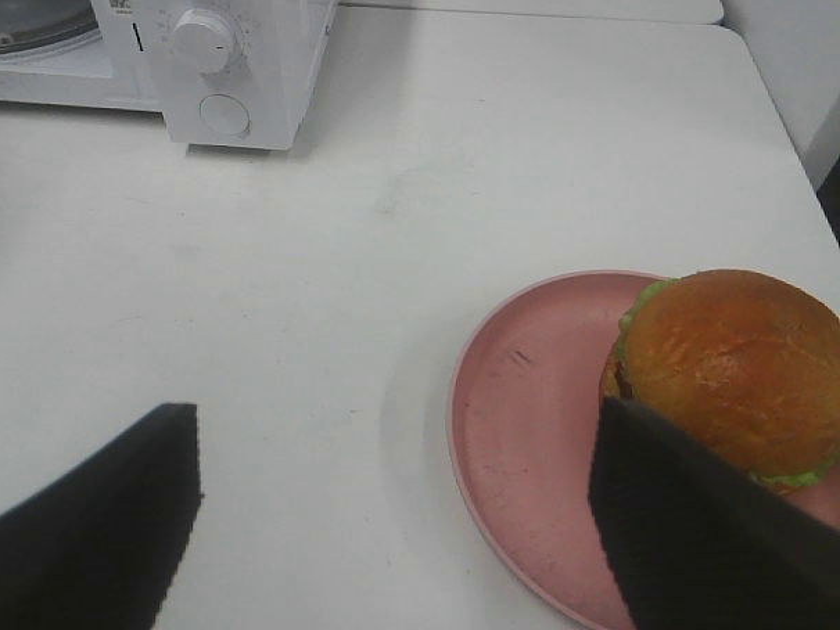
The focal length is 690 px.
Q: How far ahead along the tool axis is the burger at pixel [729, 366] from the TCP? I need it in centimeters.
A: 15.2
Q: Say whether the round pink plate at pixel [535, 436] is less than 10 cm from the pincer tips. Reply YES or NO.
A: NO
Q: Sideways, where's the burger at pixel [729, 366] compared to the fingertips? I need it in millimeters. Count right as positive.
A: 141
